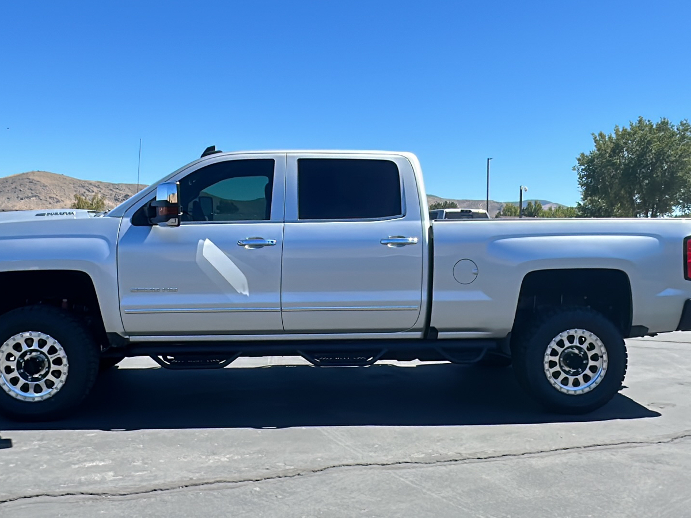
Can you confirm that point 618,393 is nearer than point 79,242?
No

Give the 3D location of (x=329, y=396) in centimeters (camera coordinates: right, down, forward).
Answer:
(-14, 122, 622)

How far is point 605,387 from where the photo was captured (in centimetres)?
559

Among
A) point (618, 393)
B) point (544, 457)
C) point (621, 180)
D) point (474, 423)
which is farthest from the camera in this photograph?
point (621, 180)

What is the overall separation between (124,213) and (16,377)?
1471 mm

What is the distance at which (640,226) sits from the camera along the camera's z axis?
568cm

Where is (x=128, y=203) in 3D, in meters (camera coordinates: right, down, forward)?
(-1.71, -0.44, 5.46)

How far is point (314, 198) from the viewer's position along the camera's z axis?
5608 millimetres

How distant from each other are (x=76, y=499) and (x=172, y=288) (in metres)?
1.90

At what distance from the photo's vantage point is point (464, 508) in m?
3.68

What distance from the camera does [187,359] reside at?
5382mm

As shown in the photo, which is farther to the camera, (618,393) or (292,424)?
(618,393)

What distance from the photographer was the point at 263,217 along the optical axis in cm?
551

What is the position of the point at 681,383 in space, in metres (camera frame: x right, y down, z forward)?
(3.22, 1.20, 6.85)

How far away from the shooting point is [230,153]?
563cm

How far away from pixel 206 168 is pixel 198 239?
0.64 metres

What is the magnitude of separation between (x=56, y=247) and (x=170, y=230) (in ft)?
2.83

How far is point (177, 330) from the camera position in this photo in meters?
5.38

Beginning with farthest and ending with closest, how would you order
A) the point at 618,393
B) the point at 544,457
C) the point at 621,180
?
the point at 621,180 > the point at 618,393 > the point at 544,457

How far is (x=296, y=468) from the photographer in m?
4.28

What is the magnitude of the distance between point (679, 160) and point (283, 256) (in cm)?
5192

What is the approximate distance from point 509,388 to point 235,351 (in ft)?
9.13
